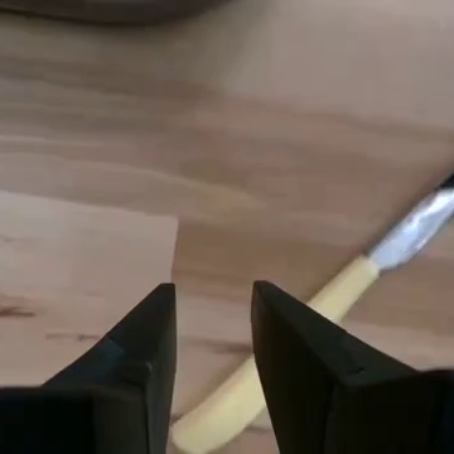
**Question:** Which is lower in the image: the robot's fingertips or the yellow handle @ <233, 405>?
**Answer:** the yellow handle @ <233, 405>

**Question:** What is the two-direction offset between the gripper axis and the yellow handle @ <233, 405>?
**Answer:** 0.016 m right, 0.076 m down

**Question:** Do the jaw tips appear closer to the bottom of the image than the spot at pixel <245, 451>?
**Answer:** no

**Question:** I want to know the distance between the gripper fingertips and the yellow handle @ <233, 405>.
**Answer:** ~0.087 m

